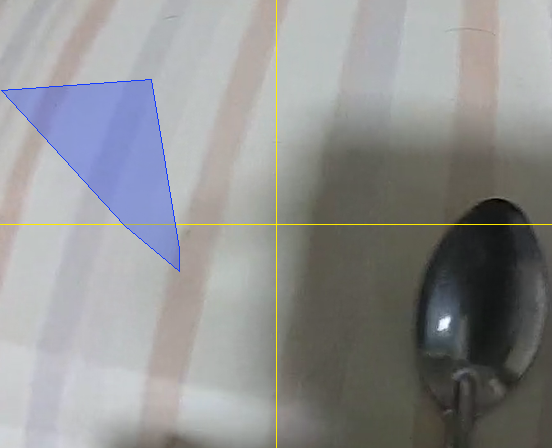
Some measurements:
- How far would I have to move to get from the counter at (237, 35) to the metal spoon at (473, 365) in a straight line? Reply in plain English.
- The counter at (237, 35) and the metal spoon at (473, 365) are 5.6 inches apart.
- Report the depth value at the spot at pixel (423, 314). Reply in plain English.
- The camera sees the spot at pixel (423, 314) at a depth of 4.8 inches.
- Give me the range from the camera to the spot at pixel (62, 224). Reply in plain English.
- Looking through the camera, the spot at pixel (62, 224) is about 6.5 inches away.
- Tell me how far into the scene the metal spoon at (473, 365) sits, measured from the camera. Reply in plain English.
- In camera coordinates, the metal spoon at (473, 365) has a depth of 4.6 inches.
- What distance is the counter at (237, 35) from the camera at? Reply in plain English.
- The counter at (237, 35) appears at a camera distance of 7.2 inches.
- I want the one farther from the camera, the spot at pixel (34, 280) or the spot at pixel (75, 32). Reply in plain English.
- Of the spot at pixel (34, 280) and the spot at pixel (75, 32), the more remote from the camera is the spot at pixel (75, 32).
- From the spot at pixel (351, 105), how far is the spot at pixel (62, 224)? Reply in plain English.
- The estimated distance from the spot at pixel (62, 224) to the spot at pixel (351, 105) is 4.1 inches.
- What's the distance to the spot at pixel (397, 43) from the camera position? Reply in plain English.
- The distance between the lens and the spot at pixel (397, 43) is 6.7 inches.
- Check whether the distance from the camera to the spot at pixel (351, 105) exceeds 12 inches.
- nope
